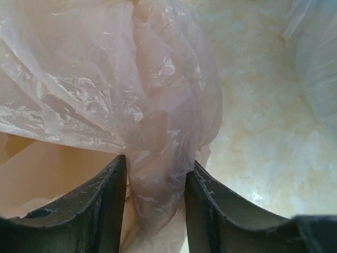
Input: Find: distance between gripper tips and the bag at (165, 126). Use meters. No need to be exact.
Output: From the end effector fingertips to the bag at (165, 126) it is 0.03 m.
